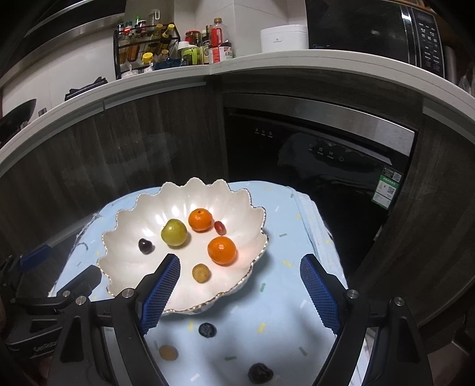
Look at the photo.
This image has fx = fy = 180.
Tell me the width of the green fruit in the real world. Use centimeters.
4.4 cm

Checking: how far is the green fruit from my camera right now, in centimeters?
29.4 cm

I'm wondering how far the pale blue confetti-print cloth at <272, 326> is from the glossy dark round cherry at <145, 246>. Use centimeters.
24.9 cm

